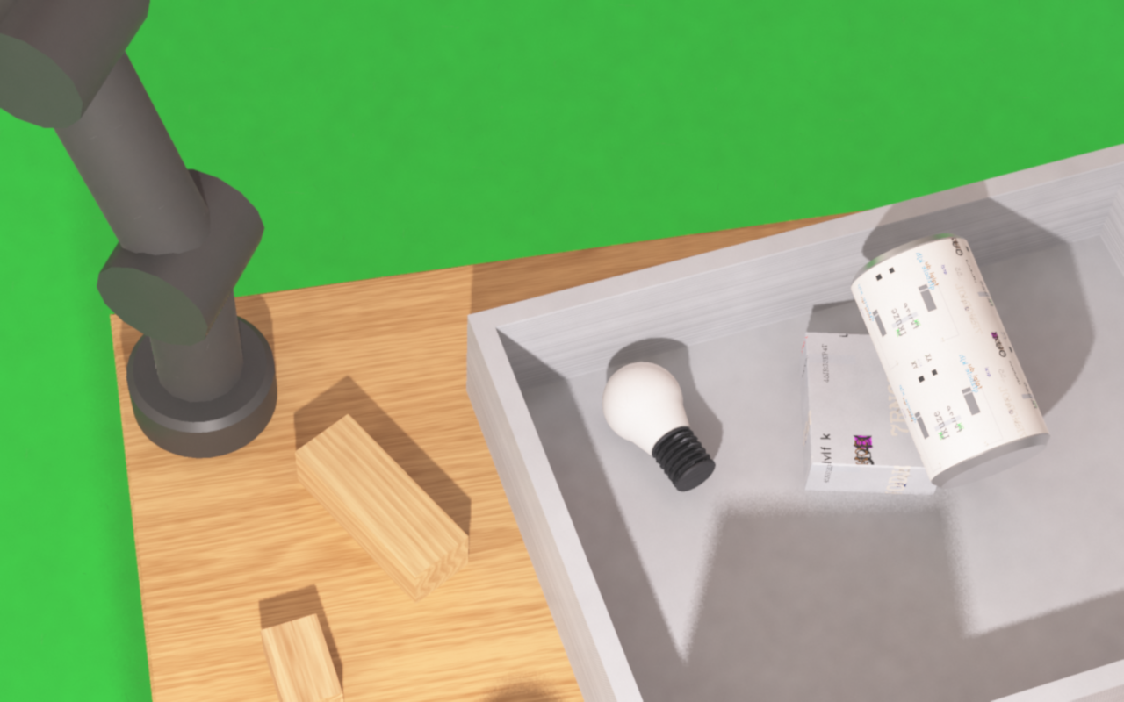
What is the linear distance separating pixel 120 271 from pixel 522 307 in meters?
0.218

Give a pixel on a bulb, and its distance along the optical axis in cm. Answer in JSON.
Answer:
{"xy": [656, 422], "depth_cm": 119.5}

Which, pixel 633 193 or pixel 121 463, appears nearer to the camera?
pixel 121 463

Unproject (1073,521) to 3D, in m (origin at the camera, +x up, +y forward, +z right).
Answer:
(-0.093, 1.214, 0.277)

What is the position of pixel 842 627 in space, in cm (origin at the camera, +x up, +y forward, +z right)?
(-14.5, 117.3, 14.7)

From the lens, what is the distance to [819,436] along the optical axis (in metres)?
1.203

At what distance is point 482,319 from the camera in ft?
3.880

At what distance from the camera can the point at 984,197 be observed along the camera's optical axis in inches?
48.89

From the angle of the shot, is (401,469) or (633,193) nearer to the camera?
(401,469)

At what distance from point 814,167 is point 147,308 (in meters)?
1.405

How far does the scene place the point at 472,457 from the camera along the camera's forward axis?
4.013ft

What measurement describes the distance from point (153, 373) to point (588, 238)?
3.882 ft

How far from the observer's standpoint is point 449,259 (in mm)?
2329

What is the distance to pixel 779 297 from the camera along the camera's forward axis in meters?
1.255

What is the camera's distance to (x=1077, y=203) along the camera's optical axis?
4.203 feet

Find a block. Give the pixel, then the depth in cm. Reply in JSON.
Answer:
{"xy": [382, 508], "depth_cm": 116.8}

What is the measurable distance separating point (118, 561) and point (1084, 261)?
111.7cm

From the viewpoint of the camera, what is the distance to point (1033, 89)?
2.490 metres

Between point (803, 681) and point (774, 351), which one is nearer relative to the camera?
point (803, 681)
